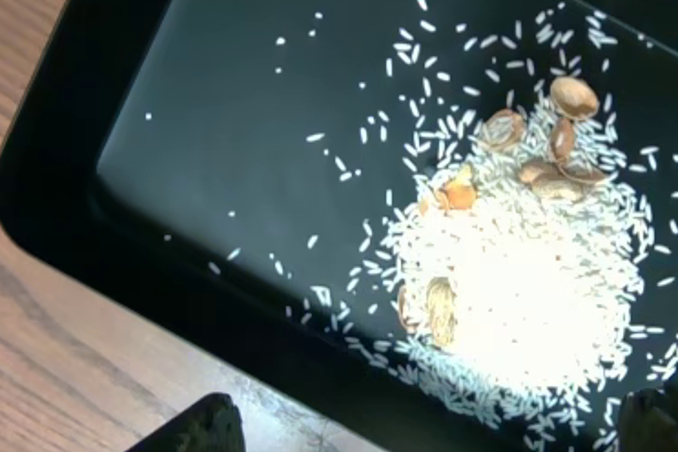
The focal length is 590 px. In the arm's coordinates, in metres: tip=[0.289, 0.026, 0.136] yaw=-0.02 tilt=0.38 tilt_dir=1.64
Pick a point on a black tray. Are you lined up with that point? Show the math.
Black tray: pixel (155, 143)
Spot straight below the gripper: (435, 272)
Gap right in the image ≈ -0.116 m
Gap up in the image ≈ 0.051 m
Image right, in the arm's axes = (cos(yaw), sin(yaw)) = (cos(-0.02), sin(-0.02)) = (1.000, -0.020)
Image up, in the arm's axes = (-sin(yaw), cos(yaw)) = (0.020, 1.000)
Move = gap right × image right + gap up × image up = -0.116 × (1.000, -0.020) + 0.051 × (0.020, 1.000) = (-0.115, 0.053) m
Goal = tip + move = (0.289, 0.026) + (-0.115, 0.053) = (0.174, 0.079) m
Distance to move = √((-0.115)² + 0.053²) = 0.127 m
Lined up (within 0.02 m)? 0.127 ≥ 0.02, so no
